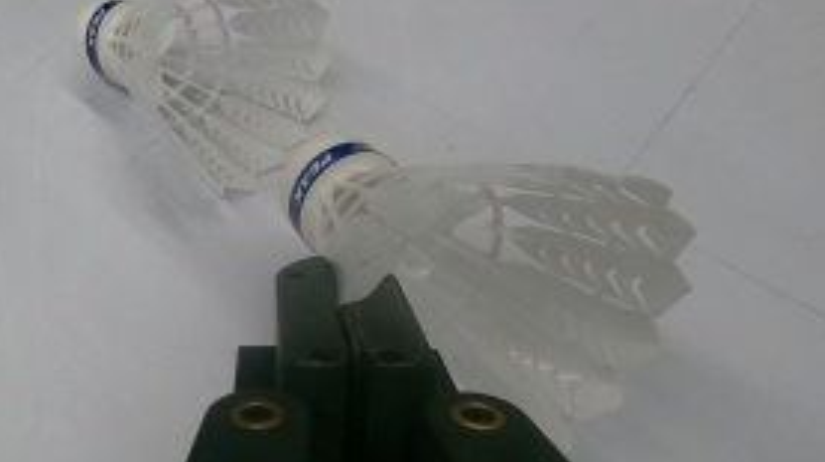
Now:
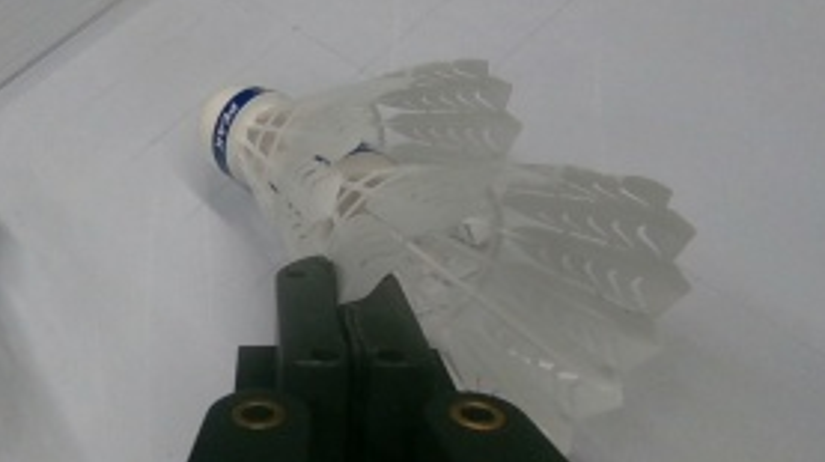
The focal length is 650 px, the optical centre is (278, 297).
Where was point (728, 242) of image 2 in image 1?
[499, 109]
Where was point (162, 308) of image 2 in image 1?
[49, 190]
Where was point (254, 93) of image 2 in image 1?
[117, 4]
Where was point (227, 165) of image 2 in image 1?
[99, 66]
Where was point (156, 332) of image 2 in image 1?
[44, 208]
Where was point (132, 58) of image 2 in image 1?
out of view
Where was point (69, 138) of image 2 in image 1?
out of view
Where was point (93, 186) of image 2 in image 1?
out of view
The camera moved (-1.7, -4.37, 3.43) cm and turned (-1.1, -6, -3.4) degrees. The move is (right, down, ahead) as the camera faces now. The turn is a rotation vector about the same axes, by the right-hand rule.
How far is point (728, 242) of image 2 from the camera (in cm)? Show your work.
Match in image 1: (499, 109)
Lens distortion: small
Without the rotation = (499, 109) rotated by (1.1, 6, 3.4) degrees = (591, 103)
Disparity in y = 103 - 242 = -139 px
Pixels from centre = 103 - 297 = -194 px
Depth = (focal length × move down - pixels from centre × move ahead) / disparity = (650 × (-4.37) - (-194) × 3.43) / (-139) = (-2840.5 - (-665.42)) / (-139) = -2175.08 / (-139) = 15.6 cm
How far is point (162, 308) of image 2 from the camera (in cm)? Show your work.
Match in image 1: (49, 190)
Lens distortion: small
Without the rotation = (49, 190) rotated by (1.1, 6, 3.4) degrees = (129, 169)
Disparity in y = 169 - 308 = -139 px
Pixels from centre = 169 - 297 = -128 px
Depth = (focal length × move down - pixels from centre × move ahead) / disparity = (650 × (-4.37) - (-128) × 3.43) / (-139) = (-2840.5 - (-439.04)) / (-139) = -2401.46 / (-139) = 17.3 cm
